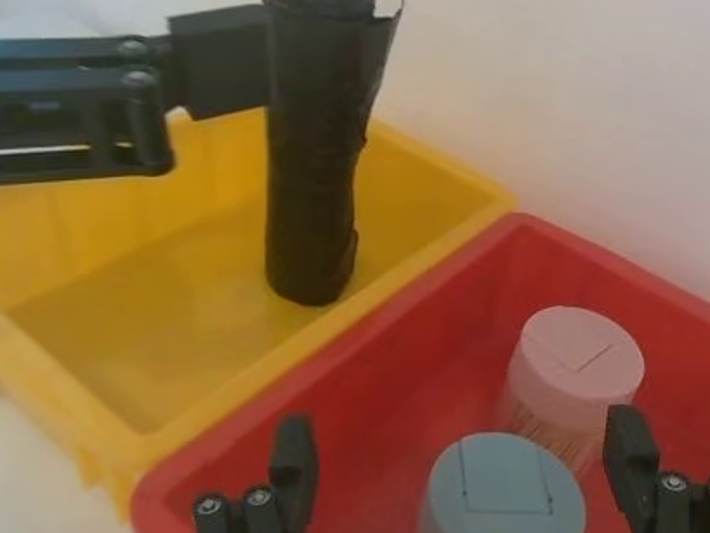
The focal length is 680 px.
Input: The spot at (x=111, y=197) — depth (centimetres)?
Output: 37.7 cm
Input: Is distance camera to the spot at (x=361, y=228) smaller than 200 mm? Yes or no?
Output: no
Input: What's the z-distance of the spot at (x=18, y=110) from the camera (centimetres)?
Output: 10.8 cm
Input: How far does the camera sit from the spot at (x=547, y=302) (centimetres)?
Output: 34.6 cm
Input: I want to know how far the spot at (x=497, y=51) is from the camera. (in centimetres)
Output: 36.9 cm
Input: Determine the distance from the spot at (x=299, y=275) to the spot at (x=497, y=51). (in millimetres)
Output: 162 mm
